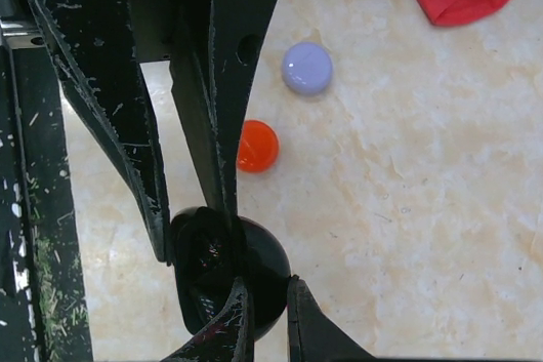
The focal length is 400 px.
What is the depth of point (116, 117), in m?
0.111
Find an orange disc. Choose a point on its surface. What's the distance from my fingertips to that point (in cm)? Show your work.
Where the fingertips would meet: at (278, 286), depth ≈ 14.9 cm
Orange disc: at (260, 144), depth ≈ 36.9 cm
Forward = object depth - fingertip depth = 36.9 - 14.9 = 22.0 cm
Right of the fingertips ≈ -2.2 cm
Down from the fingertips ≈ -10.1 cm
Straight-line distance = √(forward² + right² + down²) = √(22.0² + (-2.2)² + (-10.1)²) = 24.3 cm
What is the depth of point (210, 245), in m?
0.142
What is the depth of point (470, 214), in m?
0.422
